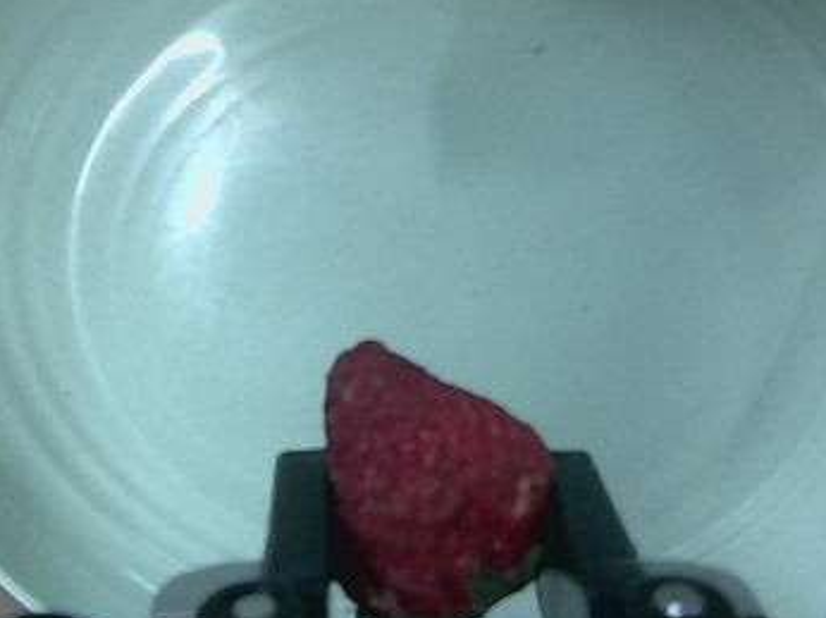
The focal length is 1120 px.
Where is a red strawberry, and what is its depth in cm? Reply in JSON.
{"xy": [442, 476], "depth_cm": 12.8}
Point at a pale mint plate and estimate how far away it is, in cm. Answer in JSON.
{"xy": [512, 75], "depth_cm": 17.7}
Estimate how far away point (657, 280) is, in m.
0.20
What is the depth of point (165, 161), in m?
0.19
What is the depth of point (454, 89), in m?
0.18
